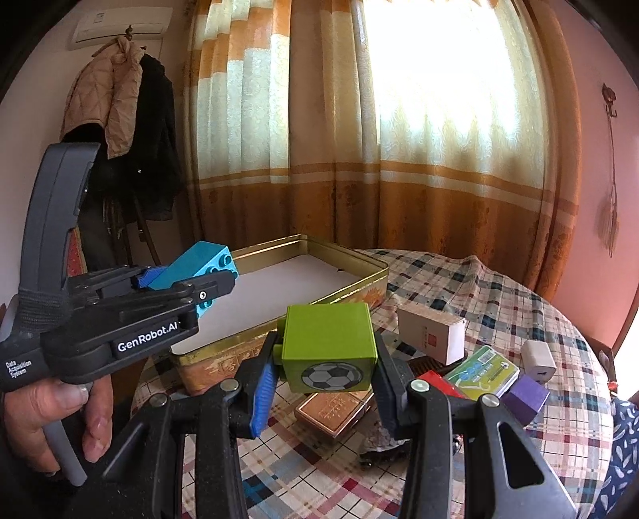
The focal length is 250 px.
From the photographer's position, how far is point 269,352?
9.5 cm

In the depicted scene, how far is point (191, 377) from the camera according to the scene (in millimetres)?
168

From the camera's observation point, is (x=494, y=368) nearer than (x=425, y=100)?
Yes

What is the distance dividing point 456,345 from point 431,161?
1.940 feet

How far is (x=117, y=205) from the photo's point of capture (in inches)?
36.87

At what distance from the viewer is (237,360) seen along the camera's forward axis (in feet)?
0.641

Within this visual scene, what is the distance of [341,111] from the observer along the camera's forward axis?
70.9cm

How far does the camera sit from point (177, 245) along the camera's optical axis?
163.1cm

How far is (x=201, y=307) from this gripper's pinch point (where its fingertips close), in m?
0.094

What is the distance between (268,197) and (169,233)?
994mm

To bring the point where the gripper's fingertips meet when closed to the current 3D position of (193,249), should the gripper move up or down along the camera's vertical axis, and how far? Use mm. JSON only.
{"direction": "up", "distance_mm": 58}

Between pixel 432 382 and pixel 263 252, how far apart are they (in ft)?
1.079

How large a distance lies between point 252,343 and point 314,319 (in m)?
0.118

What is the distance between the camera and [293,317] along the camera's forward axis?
0.351 feet

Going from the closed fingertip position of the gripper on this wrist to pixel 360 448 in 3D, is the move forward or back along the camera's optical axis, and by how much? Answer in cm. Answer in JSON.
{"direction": "forward", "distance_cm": 2.1}

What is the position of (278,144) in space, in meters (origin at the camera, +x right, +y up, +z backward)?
(-0.179, 0.534, -0.893)

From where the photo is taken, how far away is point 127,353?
0.077 m

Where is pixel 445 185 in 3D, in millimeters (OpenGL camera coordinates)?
(351, 257, -605)

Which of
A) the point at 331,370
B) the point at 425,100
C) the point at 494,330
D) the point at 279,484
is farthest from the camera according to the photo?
the point at 425,100

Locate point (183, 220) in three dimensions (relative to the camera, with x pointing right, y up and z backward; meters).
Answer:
(-1.004, 0.397, -1.535)

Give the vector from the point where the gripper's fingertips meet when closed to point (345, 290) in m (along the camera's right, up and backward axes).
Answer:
(0.024, 0.020, -0.137)

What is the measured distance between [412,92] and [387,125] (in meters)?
0.147

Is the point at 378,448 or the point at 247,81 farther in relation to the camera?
the point at 247,81

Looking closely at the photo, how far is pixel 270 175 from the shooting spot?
0.961 m

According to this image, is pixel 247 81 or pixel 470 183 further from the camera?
pixel 247 81

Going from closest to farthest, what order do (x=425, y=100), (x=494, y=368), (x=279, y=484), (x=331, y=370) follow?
(x=331, y=370)
(x=279, y=484)
(x=494, y=368)
(x=425, y=100)

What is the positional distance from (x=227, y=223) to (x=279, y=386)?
1.283 m
